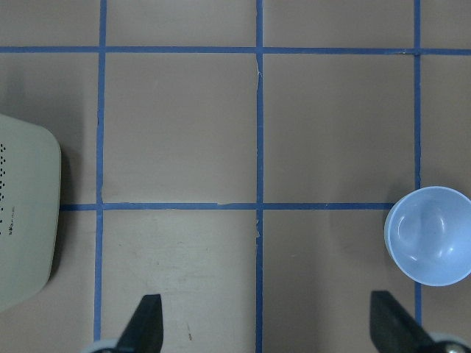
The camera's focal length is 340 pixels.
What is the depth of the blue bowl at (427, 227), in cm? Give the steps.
True size ≈ 13.3 cm
Opposite edges: (427, 187), (427, 284)
Apparent size = 284 - 187 = 97 px
Distance = focal length * true size / apparent size = 340 * 13.3 / 97 = 46.6 cm
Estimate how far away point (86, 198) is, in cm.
50.7
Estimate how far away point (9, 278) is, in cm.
39.8
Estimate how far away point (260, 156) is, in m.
0.515
